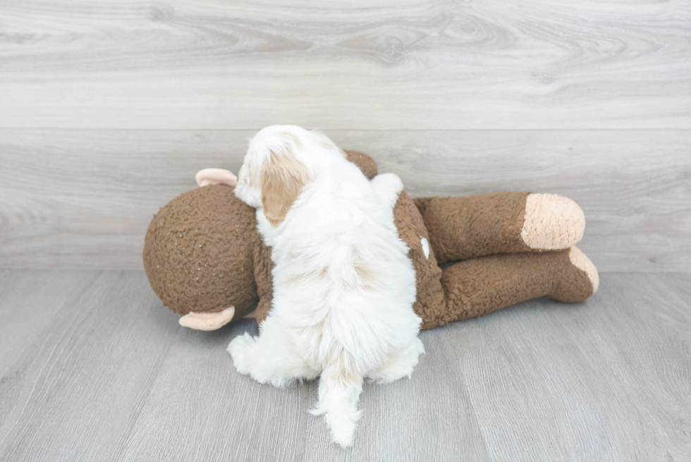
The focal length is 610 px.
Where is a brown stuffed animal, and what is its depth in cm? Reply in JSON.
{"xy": [433, 228], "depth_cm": 67.1}
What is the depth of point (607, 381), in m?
0.570
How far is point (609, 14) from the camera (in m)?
0.654
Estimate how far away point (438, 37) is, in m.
0.660
